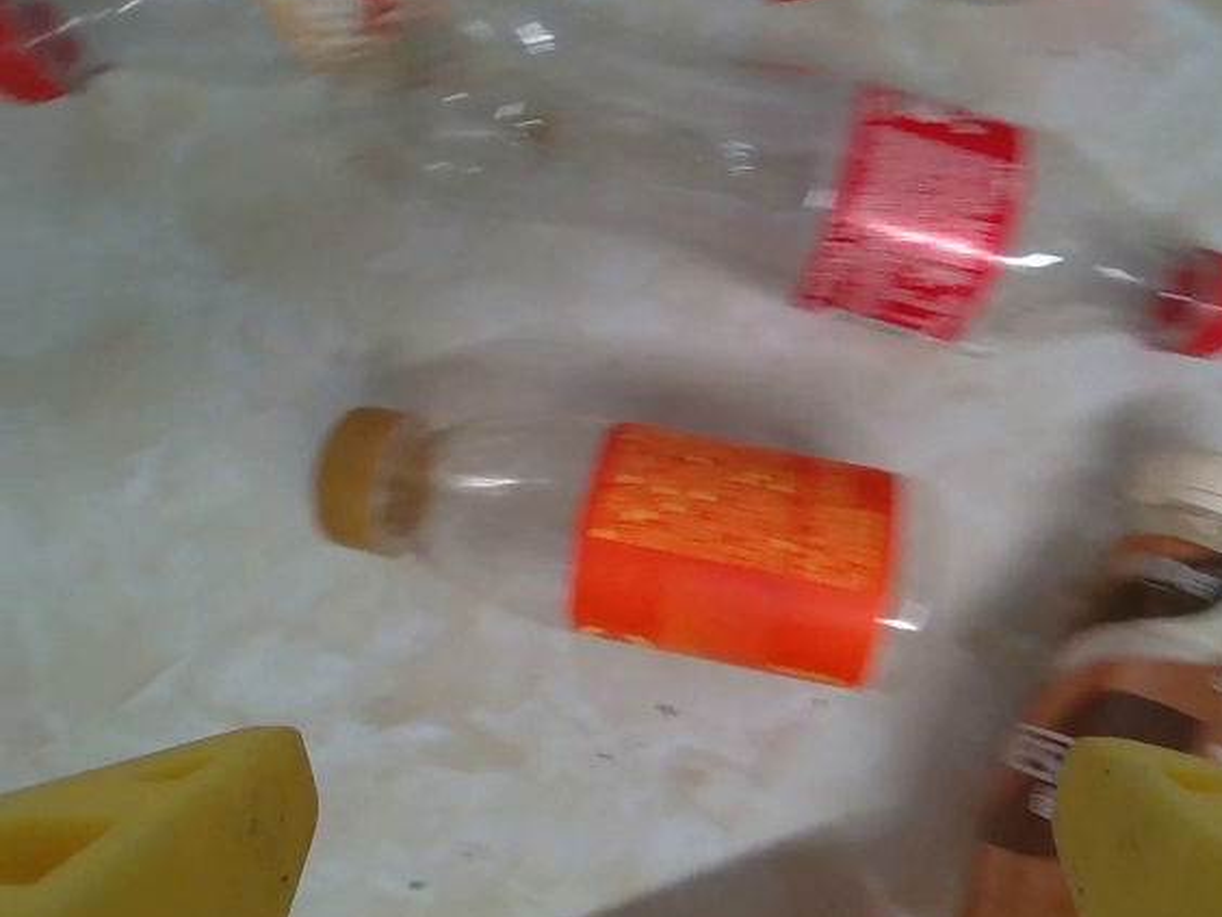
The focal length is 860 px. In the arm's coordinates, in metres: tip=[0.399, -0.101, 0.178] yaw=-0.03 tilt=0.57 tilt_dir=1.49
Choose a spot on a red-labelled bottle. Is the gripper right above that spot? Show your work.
Red-labelled bottle: pixel (911, 209)
Where the gripper would land: (668, 656)
Gap right in the image: about 0.060 m
Gap up in the image: about 0.111 m
Image right, in the arm's axes = (cos(yaw), sin(yaw)) = (cos(-0.03), sin(-0.03)) = (1.000, -0.030)
Image up, in the arm's axes = (-sin(yaw), cos(yaw)) = (0.030, 1.000)
Move = gap right * image right + gap up * image up = 0.060 * (1.000, -0.030) + 0.111 * (0.030, 1.000) = (0.063, 0.109) m
New position = tip + move = (0.399, -0.101) + (0.063, 0.109) = (0.462, 0.008) m
Distance to move = sqrt(0.063^2 + 0.109^2) = 0.126 m
Lined up (within 0.02 m)? 0.126 >= 0.02, so no
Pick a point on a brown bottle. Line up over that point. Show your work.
Brown bottle: pixel (1125, 673)
Where the gripper would land: (668, 656)
Gap right in the image: about 0.117 m
Gap up in the image: about -0.004 m
Image right, in the arm's axes = (cos(yaw), sin(yaw)) = (cos(-0.03), sin(-0.03)) = (1.000, -0.030)
Image up, in the arm's axes = (-sin(yaw), cos(yaw)) = (0.030, 1.000)
Move = gap right * image right + gap up * image up = 0.117 * (1.000, -0.030) + (-0.004) * (0.030, 1.000) = (0.117, -0.008) m
New position = tip + move = (0.399, -0.101) + (0.117, -0.008) = (0.516, -0.109) m
Distance to move = sqrt(0.117^2 + (-0.008)^2) = 0.117 m
Already lined up (within 0.02 m)? 0.117 >= 0.02, so no
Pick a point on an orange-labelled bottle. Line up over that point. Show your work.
Orange-labelled bottle: pixel (724, 551)
Where the gripper would land: (668, 656)
Gap right in the image: about 0.013 m
Gap up in the image: about 0.026 m
Image right, in the arm's axes = (cos(yaw), sin(yaw)) = (cos(-0.03), sin(-0.03)) = (1.000, -0.030)
Image up, in the arm's axes = (-sin(yaw), cos(yaw)) = (0.030, 1.000)
Move = gap right * image right + gap up * image up = 0.013 * (1.000, -0.030) + 0.026 * (0.030, 1.000) = (0.014, 0.026) m
New position = tip + move = (0.399, -0.101) + (0.014, 0.026) = (0.413, -0.075) m
Distance to move = sqrt(0.014^2 + 0.026^2) = 0.030 m
Already lined up (within 0.02 m)? 0.030 >= 0.02, so no
